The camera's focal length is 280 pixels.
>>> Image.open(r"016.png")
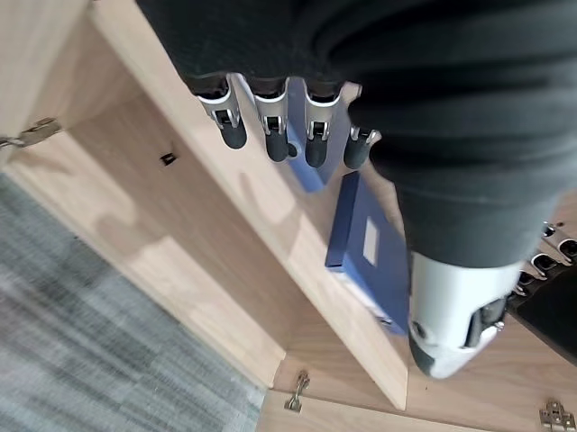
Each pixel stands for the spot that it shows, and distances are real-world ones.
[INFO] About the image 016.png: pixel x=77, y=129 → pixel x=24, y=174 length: 12.4 cm
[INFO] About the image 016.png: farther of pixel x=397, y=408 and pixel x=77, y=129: pixel x=397, y=408
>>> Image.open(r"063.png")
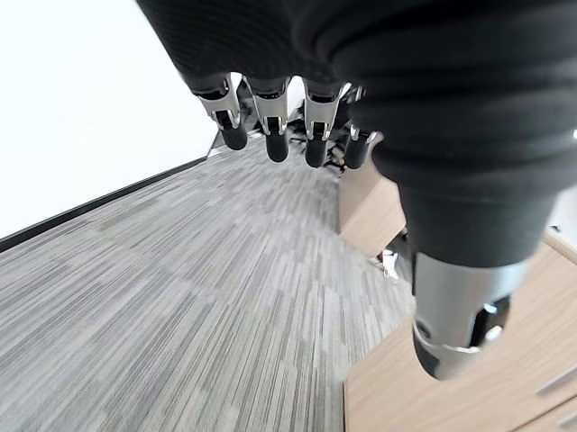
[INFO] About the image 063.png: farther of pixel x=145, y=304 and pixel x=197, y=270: pixel x=197, y=270
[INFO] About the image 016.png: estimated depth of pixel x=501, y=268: 6.3 cm
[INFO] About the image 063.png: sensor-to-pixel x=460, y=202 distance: 6.4 cm
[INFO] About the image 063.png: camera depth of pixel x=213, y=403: 77.0 cm
